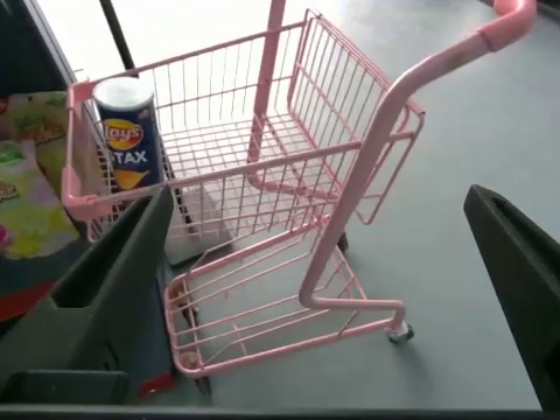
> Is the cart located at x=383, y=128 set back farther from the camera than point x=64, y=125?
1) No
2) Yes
1
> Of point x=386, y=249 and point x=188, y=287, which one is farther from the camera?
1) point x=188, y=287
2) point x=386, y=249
2
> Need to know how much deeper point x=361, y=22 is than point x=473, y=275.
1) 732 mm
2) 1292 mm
2
